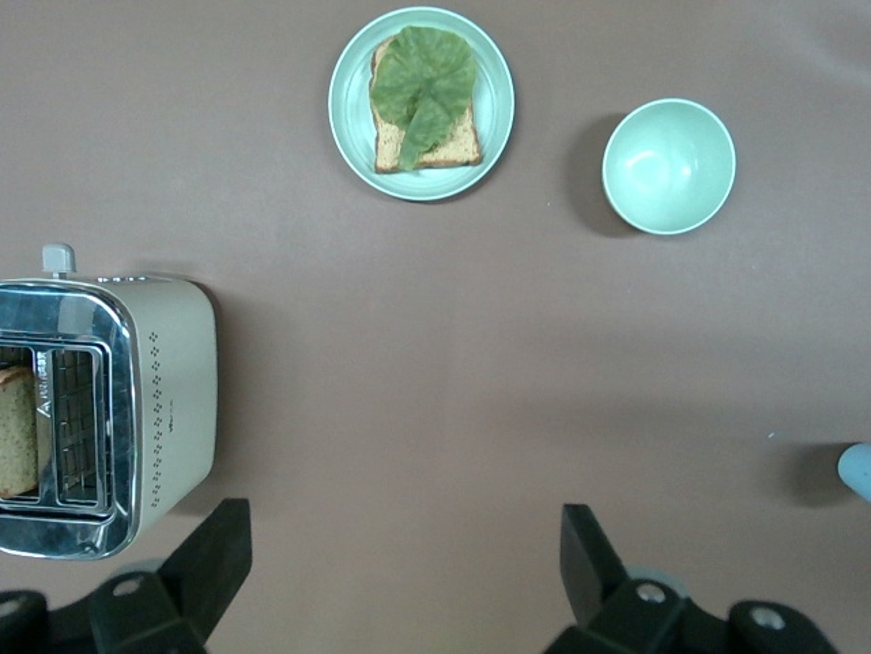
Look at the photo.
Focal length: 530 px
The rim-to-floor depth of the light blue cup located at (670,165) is 4.1 cm.
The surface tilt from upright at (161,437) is 1°.
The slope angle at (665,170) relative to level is 8°.
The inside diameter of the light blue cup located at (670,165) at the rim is 12.1 cm.
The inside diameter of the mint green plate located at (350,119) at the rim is 18.8 cm.
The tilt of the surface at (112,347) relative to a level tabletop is 8°.
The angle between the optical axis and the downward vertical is 7°.
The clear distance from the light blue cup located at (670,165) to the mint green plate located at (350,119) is 10.0 cm.
